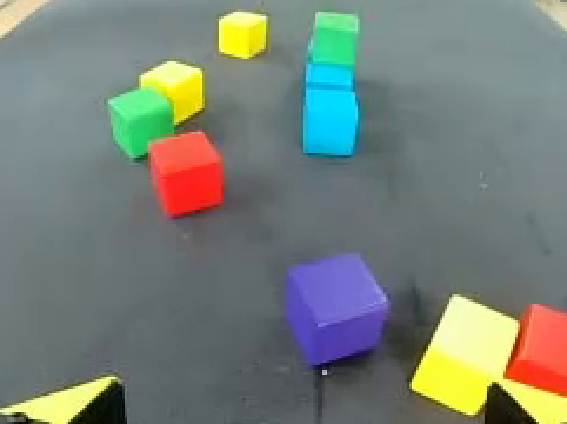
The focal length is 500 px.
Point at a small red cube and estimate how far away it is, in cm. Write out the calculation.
Pixel: (184, 159)
Edges: (179, 134), (195, 211)
Span in the image = sqrt((195 - 179)**2 + (211 - 134)**2) = 79 px
True span ~ 4.0 cm
Distance from the camera = focal length * true span / span in the image = 500 * 4.0 / 79 = 25.3 cm
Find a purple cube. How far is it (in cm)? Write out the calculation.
Pixel: (337, 300)
Edges: (322, 261), (352, 355)
Span in the image = sqrt((352 - 322)**2 + (355 - 261)**2) = 99 px
True span ~ 3.9 cm
Distance from the camera = focal length * true span / span in the image = 500 * 3.9 / 99 = 19.7 cm
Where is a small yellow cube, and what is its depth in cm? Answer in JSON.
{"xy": [474, 340], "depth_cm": 17.1}
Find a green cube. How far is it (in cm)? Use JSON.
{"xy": [137, 111], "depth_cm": 26.9}
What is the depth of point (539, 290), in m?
0.233
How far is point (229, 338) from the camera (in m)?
0.199
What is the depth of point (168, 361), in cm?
18.6
